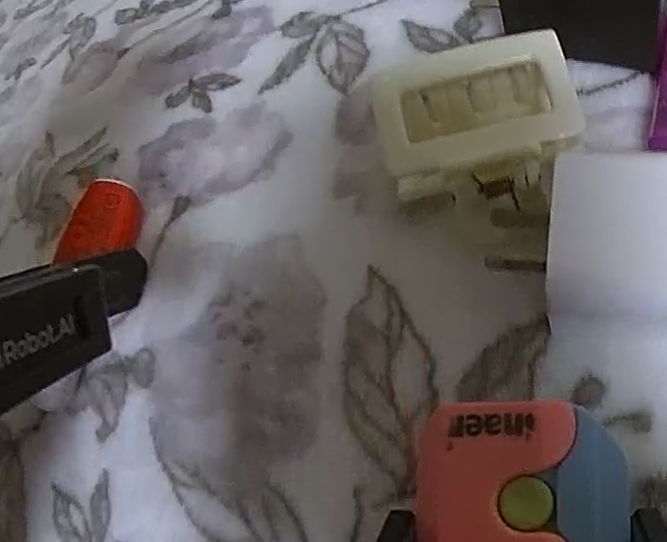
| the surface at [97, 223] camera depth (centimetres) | 19 |
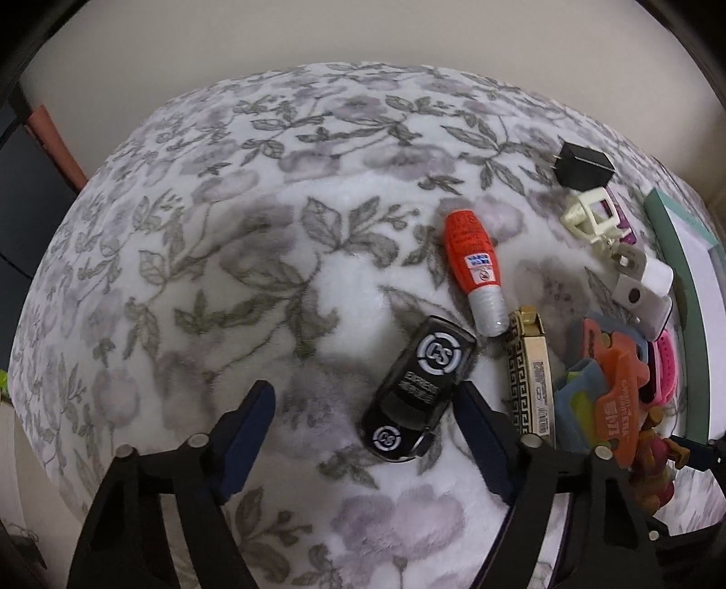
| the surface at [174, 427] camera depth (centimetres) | 13 |
